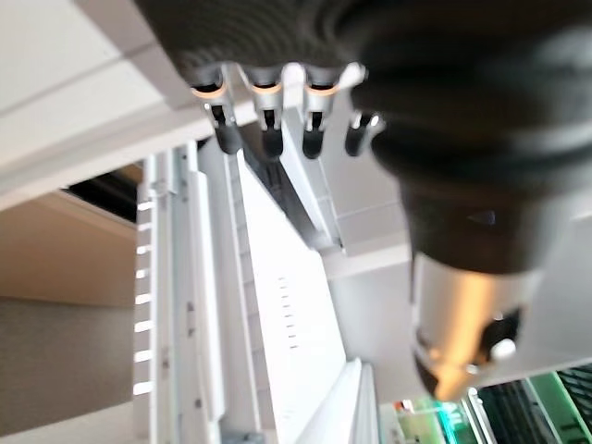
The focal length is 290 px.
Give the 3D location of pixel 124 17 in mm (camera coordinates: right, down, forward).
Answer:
(-99, -124, 162)

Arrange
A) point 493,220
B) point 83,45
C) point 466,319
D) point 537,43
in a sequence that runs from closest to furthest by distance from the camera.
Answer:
point 537,43, point 493,220, point 466,319, point 83,45

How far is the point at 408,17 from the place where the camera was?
0.150 feet

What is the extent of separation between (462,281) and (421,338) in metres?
0.03

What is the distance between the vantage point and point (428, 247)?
0.242ft

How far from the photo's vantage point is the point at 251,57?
0.240ft

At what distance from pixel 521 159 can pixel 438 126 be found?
0.051ft

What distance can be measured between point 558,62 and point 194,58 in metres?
0.08

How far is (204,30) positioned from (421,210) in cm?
6.6

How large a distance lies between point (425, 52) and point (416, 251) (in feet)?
0.16

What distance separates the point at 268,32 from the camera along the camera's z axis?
0.07 metres

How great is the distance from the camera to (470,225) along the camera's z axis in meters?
0.06

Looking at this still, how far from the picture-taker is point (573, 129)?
47 millimetres

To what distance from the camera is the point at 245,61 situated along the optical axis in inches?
2.97

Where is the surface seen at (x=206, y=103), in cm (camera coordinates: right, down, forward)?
(-4.1, -5.9, 12.7)

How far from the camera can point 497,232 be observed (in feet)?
0.20

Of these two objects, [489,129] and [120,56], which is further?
[120,56]

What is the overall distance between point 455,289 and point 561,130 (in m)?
0.04

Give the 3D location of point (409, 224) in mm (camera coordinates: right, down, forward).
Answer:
(28, -4, 75)

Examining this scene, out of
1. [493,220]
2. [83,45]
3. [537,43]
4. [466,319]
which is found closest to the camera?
[537,43]

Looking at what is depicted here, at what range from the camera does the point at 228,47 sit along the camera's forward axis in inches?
2.83

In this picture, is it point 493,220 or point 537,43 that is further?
point 493,220

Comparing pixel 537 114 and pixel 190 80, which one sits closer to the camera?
pixel 537 114
